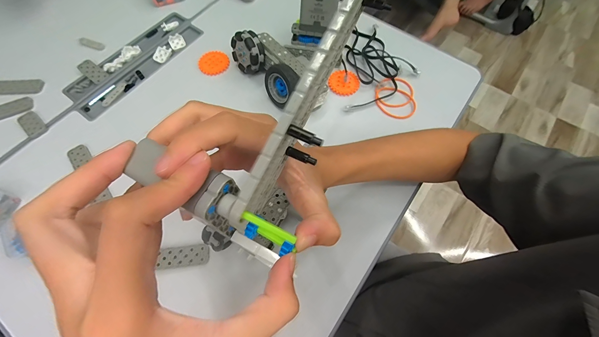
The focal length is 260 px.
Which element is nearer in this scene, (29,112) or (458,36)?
(29,112)

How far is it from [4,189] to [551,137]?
1.652 metres

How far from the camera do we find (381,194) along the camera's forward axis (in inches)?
14.16

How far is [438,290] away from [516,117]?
1159mm

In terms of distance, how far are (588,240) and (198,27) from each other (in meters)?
0.589

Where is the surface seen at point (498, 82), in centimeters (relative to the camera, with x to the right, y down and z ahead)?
(101.5, -43.6, 131.8)

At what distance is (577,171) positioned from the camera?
8.71 inches

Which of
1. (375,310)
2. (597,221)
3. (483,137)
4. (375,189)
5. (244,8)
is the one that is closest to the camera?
(597,221)

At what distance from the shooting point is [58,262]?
109 millimetres

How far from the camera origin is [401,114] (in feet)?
1.339

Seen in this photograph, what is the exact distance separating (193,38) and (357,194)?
403 mm

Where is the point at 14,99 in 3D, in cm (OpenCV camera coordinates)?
(-45.2, -10.9, 41.0)

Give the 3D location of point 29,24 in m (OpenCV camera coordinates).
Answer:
(-0.559, -0.297, 0.535)

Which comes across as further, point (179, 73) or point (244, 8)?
point (244, 8)

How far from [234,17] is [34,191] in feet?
1.363

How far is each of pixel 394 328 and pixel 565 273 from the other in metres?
0.231

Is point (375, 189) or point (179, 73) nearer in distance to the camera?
point (375, 189)

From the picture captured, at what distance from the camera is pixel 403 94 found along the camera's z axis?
1.397ft

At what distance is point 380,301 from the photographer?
397mm

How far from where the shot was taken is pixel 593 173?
0.706 ft

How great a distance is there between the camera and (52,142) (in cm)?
37.5

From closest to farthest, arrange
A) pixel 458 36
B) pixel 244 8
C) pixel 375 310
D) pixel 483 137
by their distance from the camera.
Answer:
pixel 483 137
pixel 375 310
pixel 244 8
pixel 458 36

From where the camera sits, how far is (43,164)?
36.2 cm
